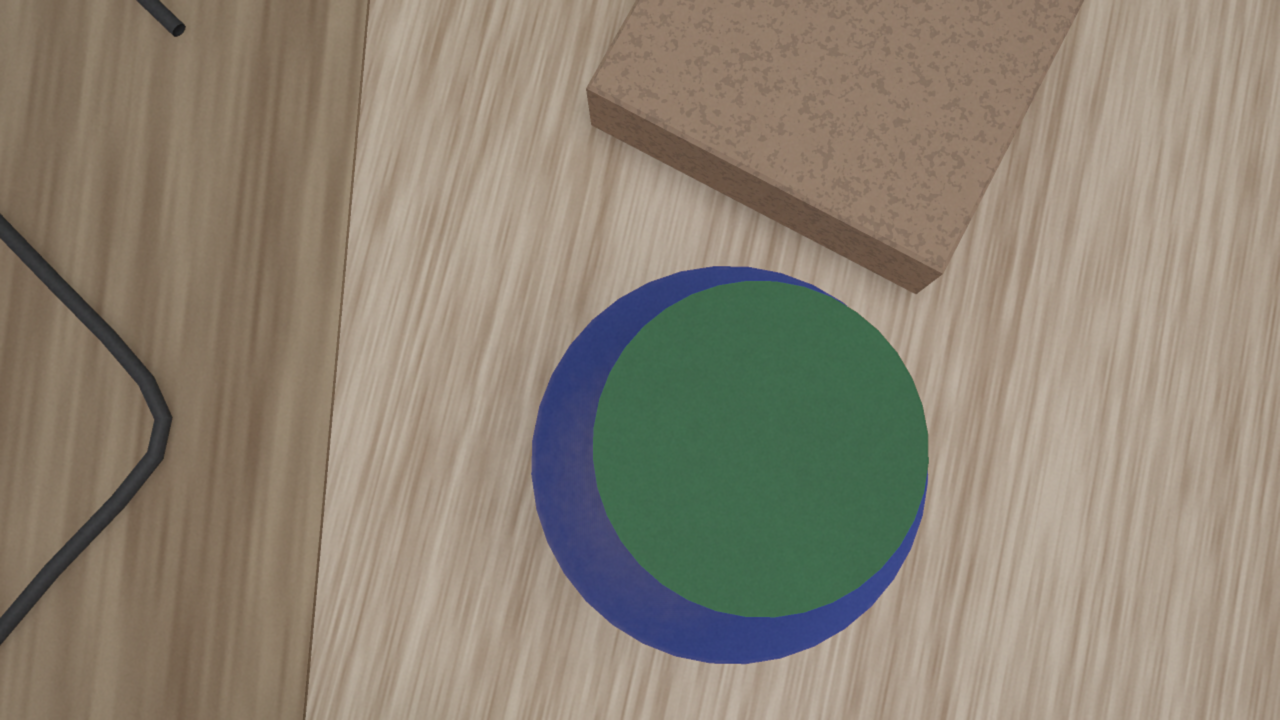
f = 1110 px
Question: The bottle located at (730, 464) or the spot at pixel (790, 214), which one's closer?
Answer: The bottle located at (730, 464).

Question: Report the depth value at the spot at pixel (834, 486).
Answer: 9.8 centimetres.

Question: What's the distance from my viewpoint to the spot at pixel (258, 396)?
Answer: 21.9 centimetres.

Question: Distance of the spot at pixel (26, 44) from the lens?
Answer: 22.8 centimetres.

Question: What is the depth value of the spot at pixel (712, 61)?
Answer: 20.6 centimetres.

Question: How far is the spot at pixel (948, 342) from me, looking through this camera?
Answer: 22.1 centimetres.

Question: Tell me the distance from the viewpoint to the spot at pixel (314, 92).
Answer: 22.7 centimetres.

